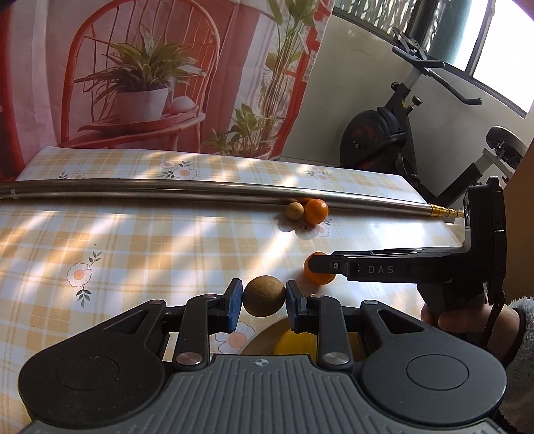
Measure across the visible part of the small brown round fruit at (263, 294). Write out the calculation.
Physical size ~ 2.3 cm
Edges: (263, 275), (263, 316)
Size in pixels = 316 - 275 = 41 px
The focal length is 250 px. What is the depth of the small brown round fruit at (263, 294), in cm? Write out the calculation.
Depth = focal length * physical size / size in pixels = 250 * 2.3 / 41 = 14.0 cm
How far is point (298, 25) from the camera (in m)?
0.637
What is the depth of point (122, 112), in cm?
46.5
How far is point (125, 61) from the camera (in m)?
0.383
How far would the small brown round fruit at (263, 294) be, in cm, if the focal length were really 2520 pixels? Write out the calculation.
Depth = focal length * physical size / size in pixels = 2520 * 2.3 / 41 = 141.4 cm
